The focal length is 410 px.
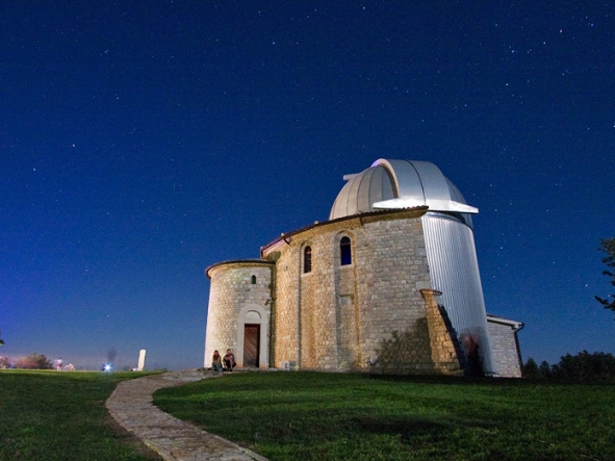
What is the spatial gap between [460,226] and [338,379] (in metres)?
11.5

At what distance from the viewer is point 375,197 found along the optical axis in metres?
24.0

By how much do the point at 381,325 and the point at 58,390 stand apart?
554 inches

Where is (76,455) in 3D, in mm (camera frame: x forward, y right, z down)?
(5244, -3054, 2974)

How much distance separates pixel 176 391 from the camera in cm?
1427

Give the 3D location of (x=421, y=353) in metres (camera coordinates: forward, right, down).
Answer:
(19.65, 5.26, 5.73)

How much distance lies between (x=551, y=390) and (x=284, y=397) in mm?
7283

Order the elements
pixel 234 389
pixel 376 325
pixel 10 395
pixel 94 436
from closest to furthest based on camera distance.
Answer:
pixel 94 436
pixel 10 395
pixel 234 389
pixel 376 325

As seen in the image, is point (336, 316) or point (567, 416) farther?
point (336, 316)

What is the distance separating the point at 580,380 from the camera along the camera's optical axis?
16.7 m

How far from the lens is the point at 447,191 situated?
2376 cm

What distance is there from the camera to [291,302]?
80.2ft

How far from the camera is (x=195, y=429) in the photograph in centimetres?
732

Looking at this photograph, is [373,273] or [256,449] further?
[373,273]

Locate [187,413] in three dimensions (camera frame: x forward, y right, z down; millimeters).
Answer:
(9194, -2726, 4163)

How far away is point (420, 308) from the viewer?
802 inches

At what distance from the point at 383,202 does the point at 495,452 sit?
18577mm

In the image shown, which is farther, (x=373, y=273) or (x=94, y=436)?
(x=373, y=273)

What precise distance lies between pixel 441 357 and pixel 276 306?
10689mm

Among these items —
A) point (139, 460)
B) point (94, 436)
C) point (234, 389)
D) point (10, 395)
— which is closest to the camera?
point (139, 460)

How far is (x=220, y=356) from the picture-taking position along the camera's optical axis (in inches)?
989

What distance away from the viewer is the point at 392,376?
18177 millimetres

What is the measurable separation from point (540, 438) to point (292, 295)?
61.7 feet
